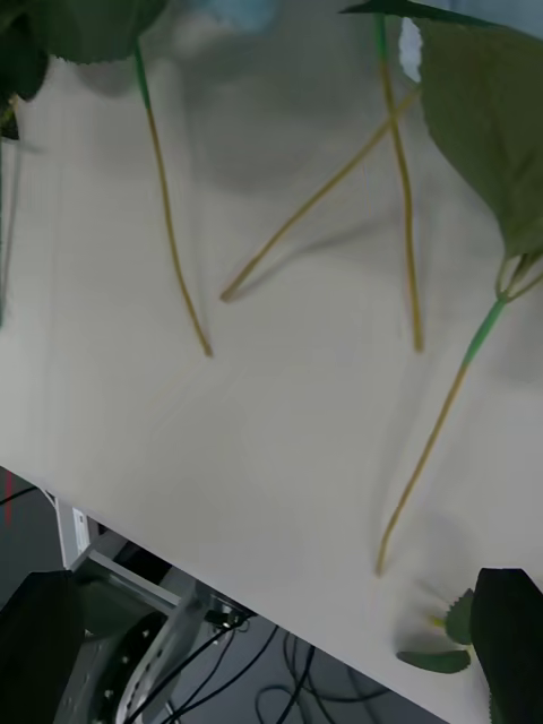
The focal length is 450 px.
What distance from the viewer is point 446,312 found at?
0.737ft

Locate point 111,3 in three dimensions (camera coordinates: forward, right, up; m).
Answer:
(0.186, -0.065, 0.152)

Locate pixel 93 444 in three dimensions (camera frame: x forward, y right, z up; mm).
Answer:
(356, -138, -65)

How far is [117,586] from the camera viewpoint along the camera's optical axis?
0.61 metres

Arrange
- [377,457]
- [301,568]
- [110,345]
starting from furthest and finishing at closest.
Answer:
[110,345] > [301,568] > [377,457]

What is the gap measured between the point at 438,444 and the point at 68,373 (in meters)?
0.28

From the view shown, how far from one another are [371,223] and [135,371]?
0.633ft

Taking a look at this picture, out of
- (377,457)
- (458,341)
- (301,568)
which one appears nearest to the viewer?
(458,341)

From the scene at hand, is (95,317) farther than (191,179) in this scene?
Yes

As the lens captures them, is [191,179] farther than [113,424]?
No

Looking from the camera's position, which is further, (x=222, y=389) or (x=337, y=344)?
(x=222, y=389)

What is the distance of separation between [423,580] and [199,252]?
23.7 cm

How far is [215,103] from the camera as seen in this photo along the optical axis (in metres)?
0.26

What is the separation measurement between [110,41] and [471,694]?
0.38m

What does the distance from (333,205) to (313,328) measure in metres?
0.07

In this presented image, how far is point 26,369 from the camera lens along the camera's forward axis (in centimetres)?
38.0

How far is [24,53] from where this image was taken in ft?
1.00

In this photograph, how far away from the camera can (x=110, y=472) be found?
0.35m

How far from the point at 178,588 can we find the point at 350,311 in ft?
1.62

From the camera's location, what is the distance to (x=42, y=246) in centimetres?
34.8

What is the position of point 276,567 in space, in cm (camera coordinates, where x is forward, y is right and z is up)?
(29.4, 0.7, -13.5)

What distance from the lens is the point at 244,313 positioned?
0.28m

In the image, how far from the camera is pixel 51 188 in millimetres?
335
